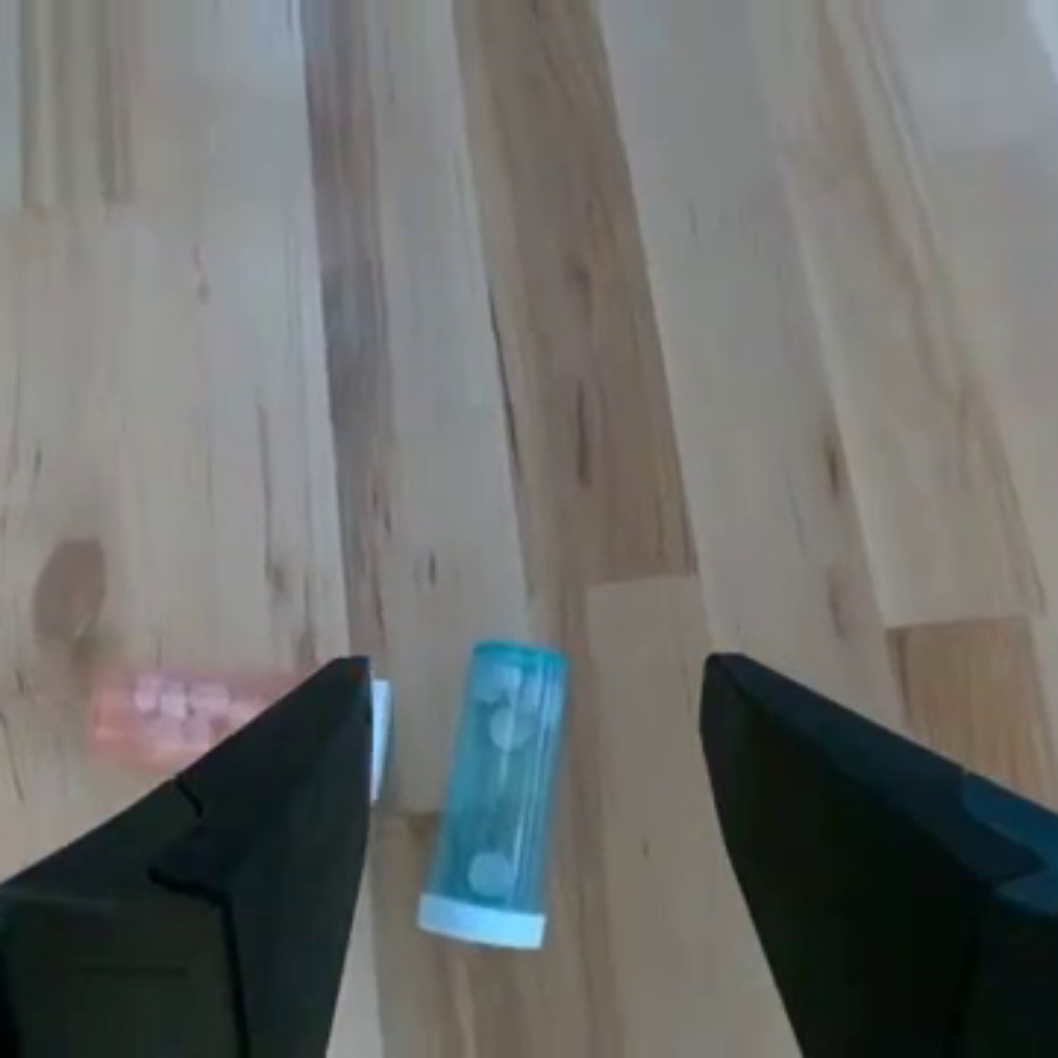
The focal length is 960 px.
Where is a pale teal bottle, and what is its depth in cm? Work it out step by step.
Location: (486, 891)
Opposite edges: (478, 943), (528, 647)
Size in the image = sqrt((528 - 478)**2 + (943 - 647)**2) = 300 px
True size ~ 6.3 cm
Depth = focal length * true size / size in the image = 960 * 6.3 / 300 = 20.2 cm
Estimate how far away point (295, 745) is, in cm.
8.1
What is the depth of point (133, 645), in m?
0.225
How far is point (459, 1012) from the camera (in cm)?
20.9
